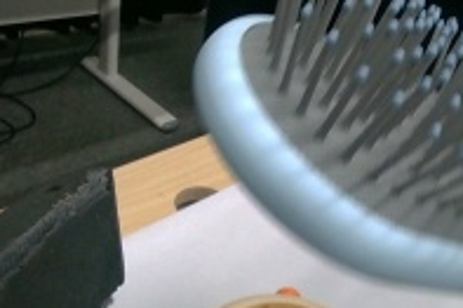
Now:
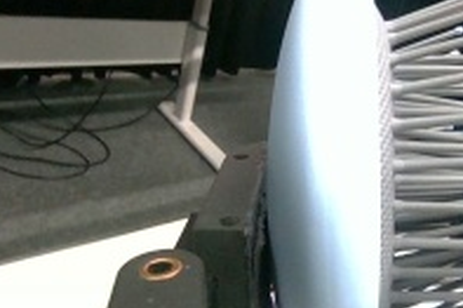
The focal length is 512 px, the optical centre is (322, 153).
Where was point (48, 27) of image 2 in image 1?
out of view
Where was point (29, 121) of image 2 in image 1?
out of view
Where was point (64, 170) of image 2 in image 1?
out of view
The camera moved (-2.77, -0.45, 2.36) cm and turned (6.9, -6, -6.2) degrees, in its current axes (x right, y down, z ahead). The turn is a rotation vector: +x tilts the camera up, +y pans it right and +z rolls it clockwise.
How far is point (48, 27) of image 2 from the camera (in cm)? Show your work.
Match in image 1: out of view, so can't triangulate
Depth by eye ≈ 142.6 cm
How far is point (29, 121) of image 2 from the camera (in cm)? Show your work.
Match in image 1: out of view, so can't triangulate
Depth by eye ≈ 164.0 cm
